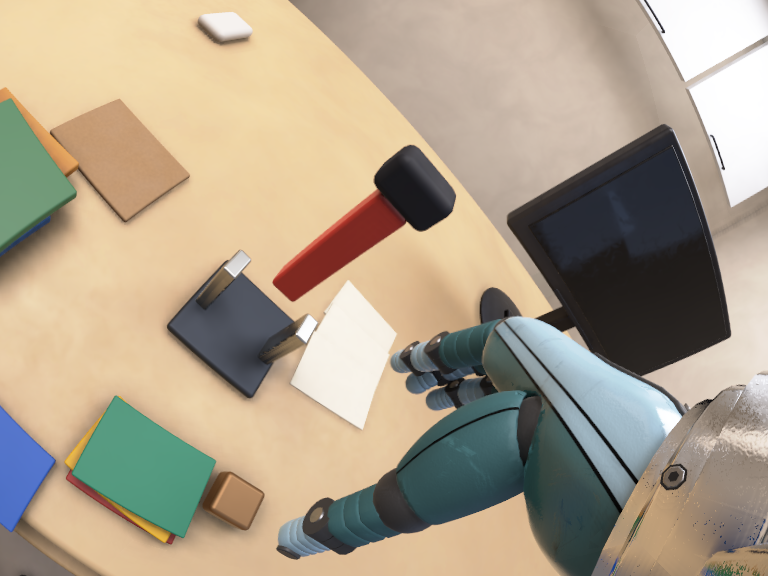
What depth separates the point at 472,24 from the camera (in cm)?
200.2

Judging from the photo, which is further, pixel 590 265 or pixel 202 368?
pixel 590 265

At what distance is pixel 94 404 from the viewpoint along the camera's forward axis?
0.274 metres

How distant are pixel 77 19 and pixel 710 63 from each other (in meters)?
2.666

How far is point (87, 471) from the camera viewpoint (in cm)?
22.3

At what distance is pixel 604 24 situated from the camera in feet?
5.603

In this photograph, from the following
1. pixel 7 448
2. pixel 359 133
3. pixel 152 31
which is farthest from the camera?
pixel 359 133

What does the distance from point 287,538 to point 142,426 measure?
271mm

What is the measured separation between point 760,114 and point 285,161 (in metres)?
2.692

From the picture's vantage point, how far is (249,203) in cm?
53.1

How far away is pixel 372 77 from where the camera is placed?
2.428 m

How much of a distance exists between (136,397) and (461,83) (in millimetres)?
2630

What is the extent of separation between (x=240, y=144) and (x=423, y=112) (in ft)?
7.429

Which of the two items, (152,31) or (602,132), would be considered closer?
(152,31)

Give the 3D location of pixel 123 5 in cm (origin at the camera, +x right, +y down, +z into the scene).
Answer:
(-51.7, -56.1, 45.7)

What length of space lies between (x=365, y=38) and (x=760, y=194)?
11.221 feet

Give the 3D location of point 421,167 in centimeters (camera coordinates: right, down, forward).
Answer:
(2.5, -7.9, 23.5)

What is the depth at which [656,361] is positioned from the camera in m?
0.847

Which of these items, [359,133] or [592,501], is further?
[359,133]

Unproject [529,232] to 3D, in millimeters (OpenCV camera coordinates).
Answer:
(312, -119, 752)

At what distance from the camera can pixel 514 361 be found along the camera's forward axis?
9.2 cm

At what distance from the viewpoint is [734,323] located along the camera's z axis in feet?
5.616

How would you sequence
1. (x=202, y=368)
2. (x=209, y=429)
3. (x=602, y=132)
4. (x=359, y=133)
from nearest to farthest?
1. (x=209, y=429)
2. (x=202, y=368)
3. (x=359, y=133)
4. (x=602, y=132)
